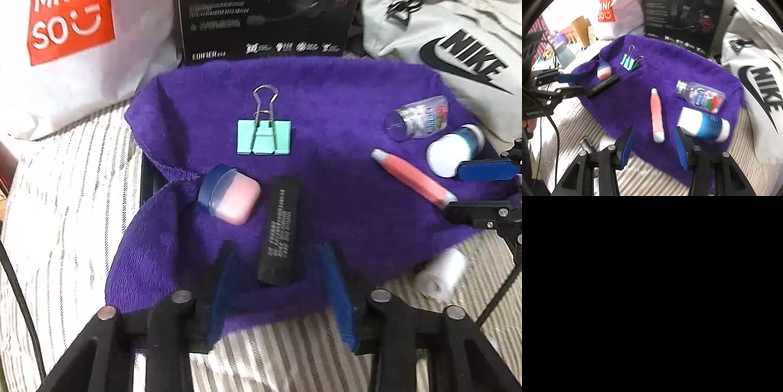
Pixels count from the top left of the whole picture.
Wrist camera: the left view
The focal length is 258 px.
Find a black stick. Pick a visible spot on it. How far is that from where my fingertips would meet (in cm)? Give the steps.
Where the fingertips would meet: pixel (280, 248), depth ≈ 13.1 cm
Black stick: pixel (279, 231), depth ≈ 16.2 cm
Forward = object depth − fingertip depth = 16.2 − 13.1 = 3.1 cm
Right of the fingertips ≈ 0.0 cm
Down from the fingertips ≈ -0.3 cm
Total distance = √(forward² + right² + down²) = √(3.1² + 0.0² + (-0.3)²) = 3.1 cm
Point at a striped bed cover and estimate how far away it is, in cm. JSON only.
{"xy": [285, 364], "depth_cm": 12.9}
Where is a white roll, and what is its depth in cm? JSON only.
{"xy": [442, 273], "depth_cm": 14.1}
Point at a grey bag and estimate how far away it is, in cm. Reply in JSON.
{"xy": [469, 58], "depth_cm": 23.3}
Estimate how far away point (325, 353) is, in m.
0.135
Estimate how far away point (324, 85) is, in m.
0.257
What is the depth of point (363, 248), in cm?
17.2
